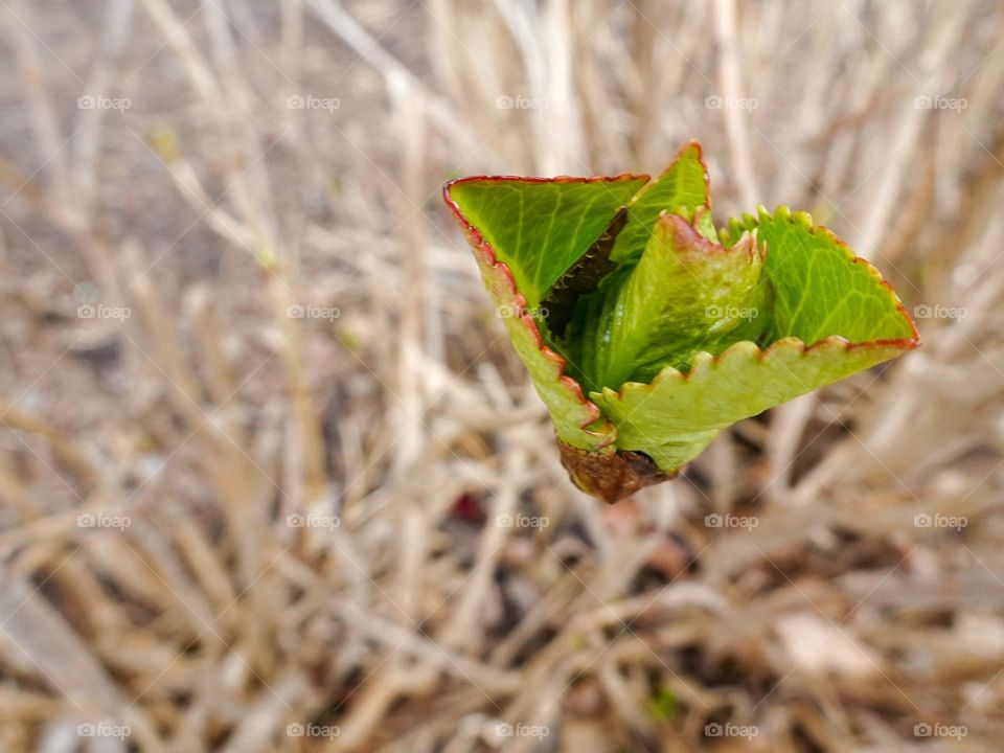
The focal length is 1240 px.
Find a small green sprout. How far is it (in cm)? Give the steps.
Pixel: (665, 310)
Edges: (485, 280), (912, 347)
Apparent span = √((912 - 485)² + (347 - 280)²) = 432 px
Real span ≈ 3.2 cm
Depth = focal length · real span / apparent span = 1240 · 3.2 / 432 = 9.2 cm
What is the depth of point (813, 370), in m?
0.08
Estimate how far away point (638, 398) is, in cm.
8.8
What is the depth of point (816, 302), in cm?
9.0
